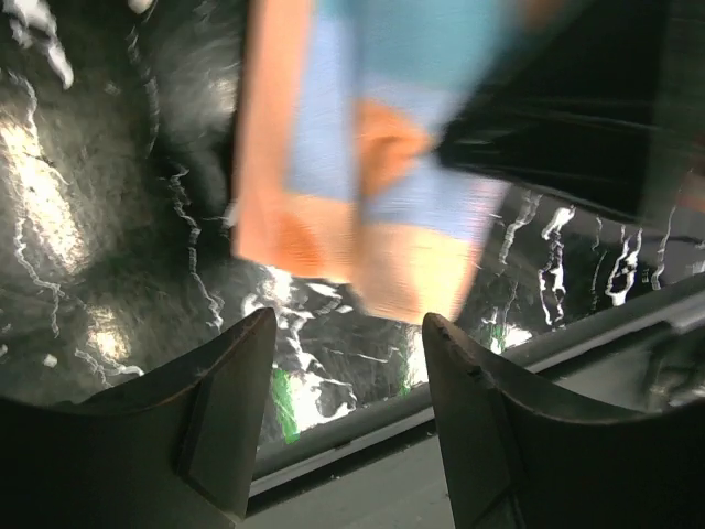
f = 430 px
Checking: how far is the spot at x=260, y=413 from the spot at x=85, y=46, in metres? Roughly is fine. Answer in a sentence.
The distance separating the spot at x=260, y=413 and the spot at x=85, y=46 is roughly 0.13 metres.
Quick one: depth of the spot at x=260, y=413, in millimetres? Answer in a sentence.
The distance from the camera to the spot at x=260, y=413 is 132 millimetres.
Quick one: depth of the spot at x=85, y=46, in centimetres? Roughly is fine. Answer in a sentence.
The spot at x=85, y=46 lies at roughly 13 centimetres from the camera.
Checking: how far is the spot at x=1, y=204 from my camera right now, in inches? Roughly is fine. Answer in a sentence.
Looking through the camera, the spot at x=1, y=204 is about 5 inches away.
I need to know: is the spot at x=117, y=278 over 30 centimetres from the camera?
Nope
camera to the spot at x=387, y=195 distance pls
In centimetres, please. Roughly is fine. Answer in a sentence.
In this image, the depth of the spot at x=387, y=195 is roughly 15 centimetres.
